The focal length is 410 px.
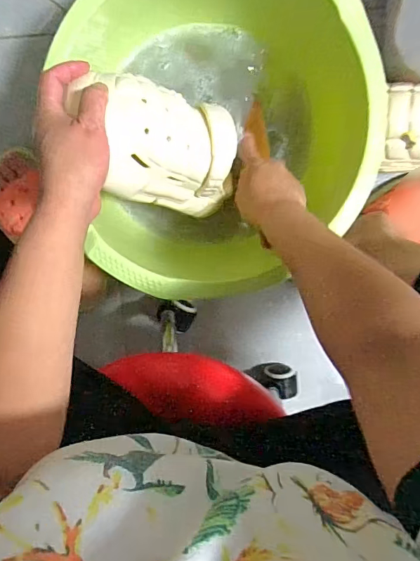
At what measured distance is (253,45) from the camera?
0.540 meters

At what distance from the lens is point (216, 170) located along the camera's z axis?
44.2 centimetres

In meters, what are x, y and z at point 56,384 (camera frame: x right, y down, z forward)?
(-0.107, 0.072, 0.276)

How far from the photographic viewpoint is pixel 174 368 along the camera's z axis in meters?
0.478

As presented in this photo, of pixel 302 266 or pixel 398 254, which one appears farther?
pixel 398 254

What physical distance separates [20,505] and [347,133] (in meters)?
0.474

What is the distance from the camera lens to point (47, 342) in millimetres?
278

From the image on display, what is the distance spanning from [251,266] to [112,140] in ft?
0.989

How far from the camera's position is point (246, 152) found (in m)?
0.550

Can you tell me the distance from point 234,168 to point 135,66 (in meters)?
0.190

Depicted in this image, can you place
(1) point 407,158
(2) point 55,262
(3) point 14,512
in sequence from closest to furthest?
(3) point 14,512 → (2) point 55,262 → (1) point 407,158

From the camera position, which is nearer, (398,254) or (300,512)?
(300,512)

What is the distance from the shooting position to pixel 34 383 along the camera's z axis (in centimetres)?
26.4

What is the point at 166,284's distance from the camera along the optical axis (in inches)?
18.42

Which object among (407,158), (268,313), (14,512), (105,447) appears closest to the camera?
(14,512)

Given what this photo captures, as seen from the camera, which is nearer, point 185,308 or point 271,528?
point 271,528

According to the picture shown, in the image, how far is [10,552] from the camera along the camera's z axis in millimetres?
156

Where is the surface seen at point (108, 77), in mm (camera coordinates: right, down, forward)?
(-92, -184, 358)

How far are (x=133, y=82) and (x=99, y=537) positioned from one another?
35.3 cm

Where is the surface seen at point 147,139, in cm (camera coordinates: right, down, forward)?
(-5.9, -13.0, 36.9)

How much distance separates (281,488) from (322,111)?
1.475 feet

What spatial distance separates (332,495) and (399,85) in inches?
20.15

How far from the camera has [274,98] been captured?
0.568 meters
